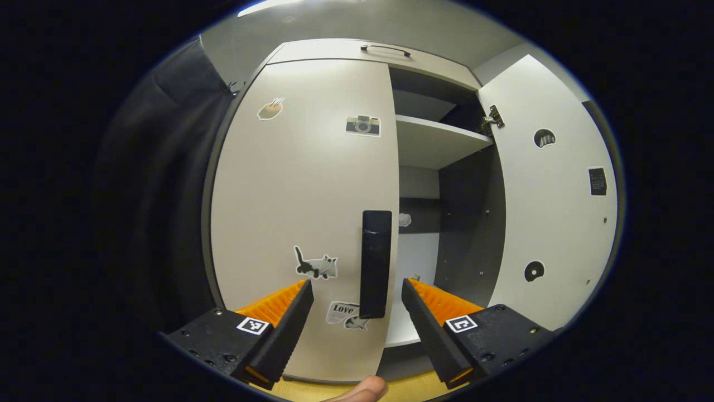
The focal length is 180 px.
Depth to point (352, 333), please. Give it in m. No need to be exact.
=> 0.18
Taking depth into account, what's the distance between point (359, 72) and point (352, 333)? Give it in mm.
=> 456
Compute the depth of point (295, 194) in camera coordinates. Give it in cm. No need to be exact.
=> 20
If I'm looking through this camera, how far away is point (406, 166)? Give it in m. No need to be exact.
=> 0.51
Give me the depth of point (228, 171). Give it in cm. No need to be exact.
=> 19
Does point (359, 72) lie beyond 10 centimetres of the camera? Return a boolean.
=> true
